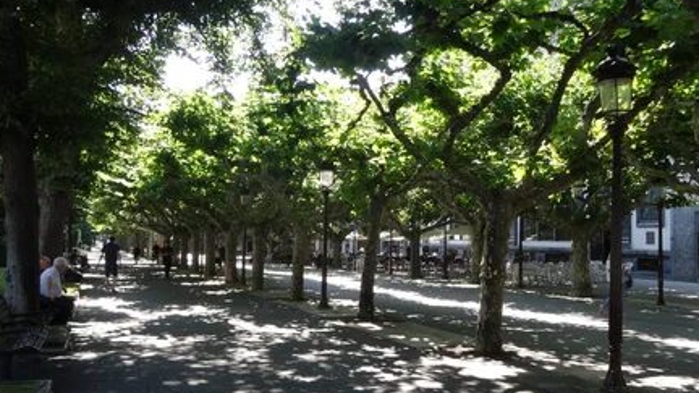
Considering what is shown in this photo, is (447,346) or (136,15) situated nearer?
(136,15)

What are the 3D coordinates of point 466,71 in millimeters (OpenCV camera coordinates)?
(2242, -2375, 13086)

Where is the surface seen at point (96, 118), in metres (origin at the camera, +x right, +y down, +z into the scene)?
(-3.64, -1.11, 9.88)

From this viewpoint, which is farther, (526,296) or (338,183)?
(526,296)

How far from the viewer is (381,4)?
842 centimetres

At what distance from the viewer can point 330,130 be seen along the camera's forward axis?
15.4 meters

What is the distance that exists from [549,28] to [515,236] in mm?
35196

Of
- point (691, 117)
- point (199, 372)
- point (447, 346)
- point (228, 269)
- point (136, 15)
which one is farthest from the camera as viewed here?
point (228, 269)

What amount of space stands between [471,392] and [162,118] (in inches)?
541

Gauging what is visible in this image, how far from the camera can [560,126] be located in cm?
1008

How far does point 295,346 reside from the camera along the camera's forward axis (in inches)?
414

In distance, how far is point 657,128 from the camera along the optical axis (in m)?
14.9

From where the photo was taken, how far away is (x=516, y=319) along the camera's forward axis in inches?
603

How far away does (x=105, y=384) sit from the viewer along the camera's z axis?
295 inches

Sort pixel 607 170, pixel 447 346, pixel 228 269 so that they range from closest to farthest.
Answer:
pixel 447 346
pixel 607 170
pixel 228 269

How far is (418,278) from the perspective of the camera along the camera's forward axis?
107 feet

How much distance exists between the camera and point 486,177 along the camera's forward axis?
12.1 meters

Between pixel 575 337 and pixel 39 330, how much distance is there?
8.96m

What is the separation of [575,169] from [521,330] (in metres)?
4.93

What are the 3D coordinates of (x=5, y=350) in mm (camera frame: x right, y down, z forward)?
(-3651, 1634, 7220)

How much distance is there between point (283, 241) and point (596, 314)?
149 ft

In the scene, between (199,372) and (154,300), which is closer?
(199,372)

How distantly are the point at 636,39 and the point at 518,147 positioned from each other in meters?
3.51
